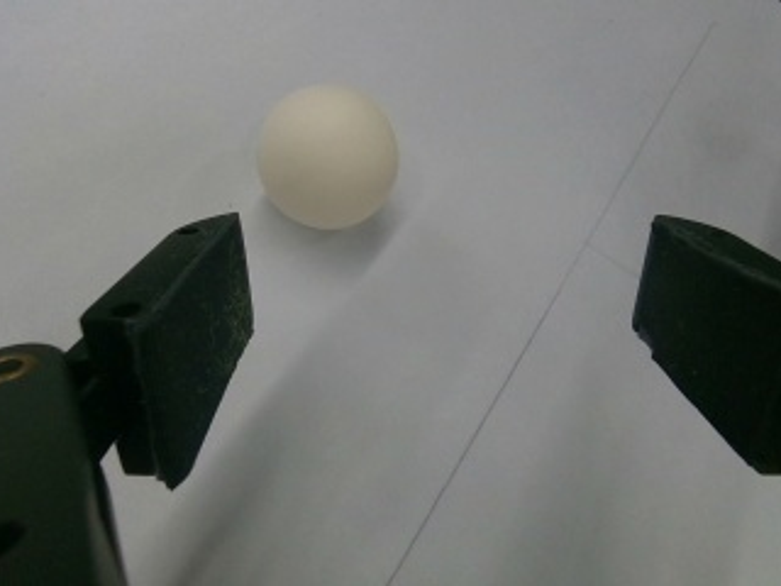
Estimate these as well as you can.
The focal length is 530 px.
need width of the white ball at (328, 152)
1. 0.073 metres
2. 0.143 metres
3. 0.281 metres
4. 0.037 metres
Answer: 4
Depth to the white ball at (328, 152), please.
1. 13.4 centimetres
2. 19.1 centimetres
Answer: 1
